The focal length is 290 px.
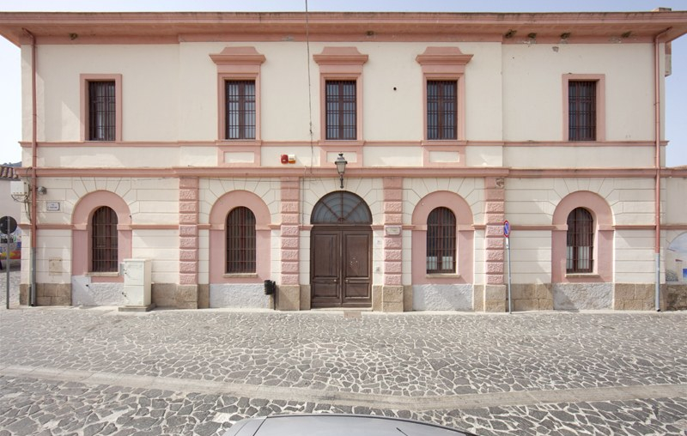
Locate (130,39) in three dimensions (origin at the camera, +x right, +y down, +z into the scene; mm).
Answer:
(-6470, -5429, 8703)

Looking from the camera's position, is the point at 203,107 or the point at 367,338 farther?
the point at 203,107

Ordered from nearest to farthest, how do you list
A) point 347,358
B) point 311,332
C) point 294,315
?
1. point 347,358
2. point 311,332
3. point 294,315

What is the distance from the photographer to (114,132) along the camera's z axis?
8.95m

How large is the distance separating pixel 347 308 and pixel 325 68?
7213 mm

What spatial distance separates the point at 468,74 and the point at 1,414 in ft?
38.8

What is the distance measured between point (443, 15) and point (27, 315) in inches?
562

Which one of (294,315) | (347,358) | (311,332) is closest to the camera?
(347,358)

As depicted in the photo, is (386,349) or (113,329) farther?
(113,329)

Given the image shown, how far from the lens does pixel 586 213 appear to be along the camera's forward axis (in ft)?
29.0

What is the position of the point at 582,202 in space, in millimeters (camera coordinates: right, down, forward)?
(7206, -479, 8648)

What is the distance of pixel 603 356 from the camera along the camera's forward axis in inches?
218

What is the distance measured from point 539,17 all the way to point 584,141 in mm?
3841

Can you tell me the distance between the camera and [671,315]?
8.13m

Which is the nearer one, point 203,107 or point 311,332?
point 311,332

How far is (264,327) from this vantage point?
7.05 meters

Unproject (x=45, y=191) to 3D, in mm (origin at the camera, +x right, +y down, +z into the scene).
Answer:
(-9007, -791, 8664)

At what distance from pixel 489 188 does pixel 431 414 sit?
659cm

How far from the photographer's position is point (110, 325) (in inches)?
279

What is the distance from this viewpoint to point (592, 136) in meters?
8.87

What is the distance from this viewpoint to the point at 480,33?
28.1 feet

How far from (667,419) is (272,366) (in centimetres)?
574

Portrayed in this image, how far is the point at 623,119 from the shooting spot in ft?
28.5
